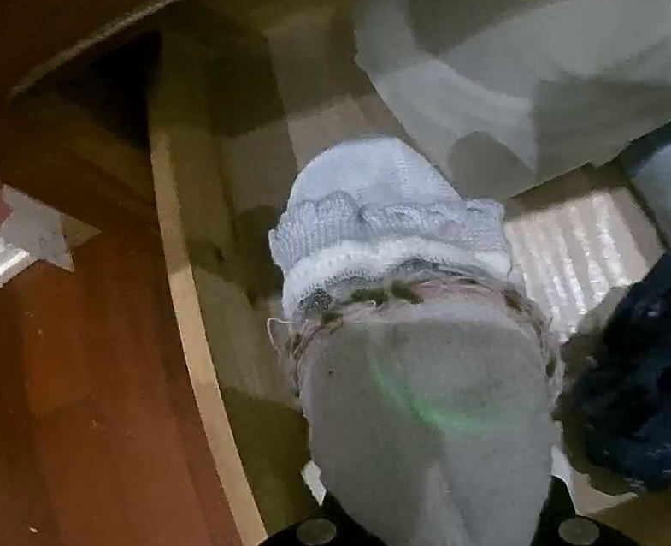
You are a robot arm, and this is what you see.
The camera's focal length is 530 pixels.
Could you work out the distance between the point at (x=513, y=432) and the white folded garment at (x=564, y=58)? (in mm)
164mm.

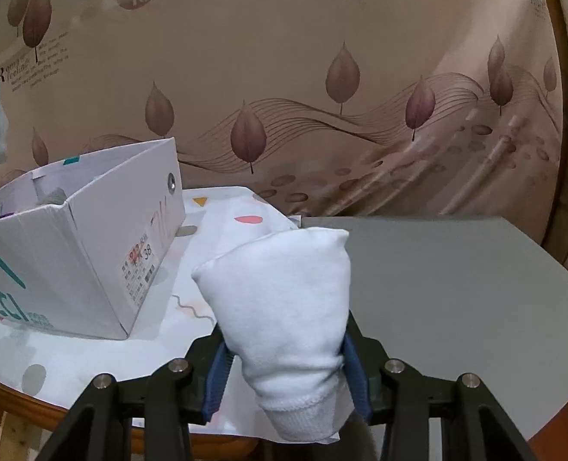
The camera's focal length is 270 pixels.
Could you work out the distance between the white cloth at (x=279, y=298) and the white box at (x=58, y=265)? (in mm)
155mm.

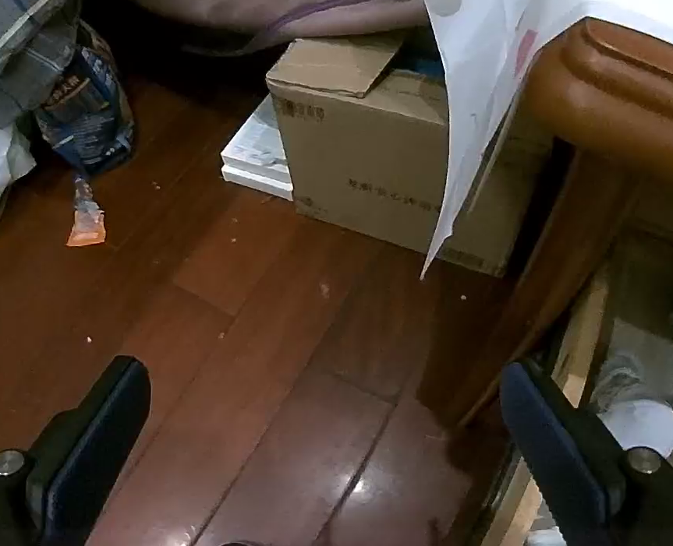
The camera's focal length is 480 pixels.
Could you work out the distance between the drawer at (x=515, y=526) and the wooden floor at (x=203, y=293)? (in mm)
529mm.

